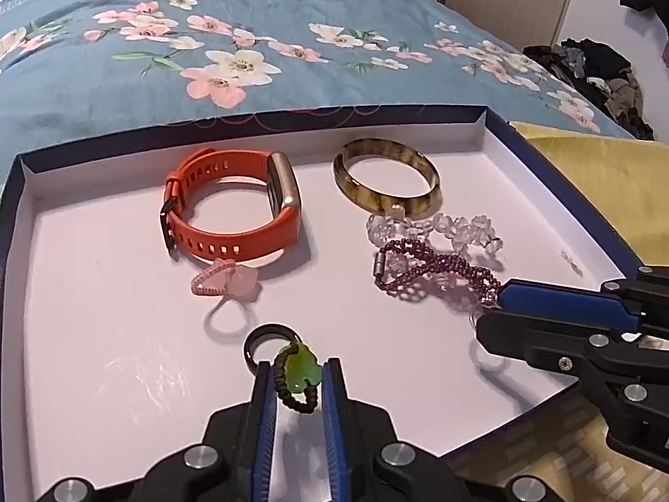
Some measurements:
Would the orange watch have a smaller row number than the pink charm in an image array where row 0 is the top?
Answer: Yes.
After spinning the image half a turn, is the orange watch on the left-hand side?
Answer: No.
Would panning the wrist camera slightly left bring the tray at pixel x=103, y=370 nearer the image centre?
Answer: Yes.
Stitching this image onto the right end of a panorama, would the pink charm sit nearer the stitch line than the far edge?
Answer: Yes.
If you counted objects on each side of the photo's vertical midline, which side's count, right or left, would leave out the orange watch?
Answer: Right.
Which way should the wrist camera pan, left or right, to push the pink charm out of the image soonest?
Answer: Right.
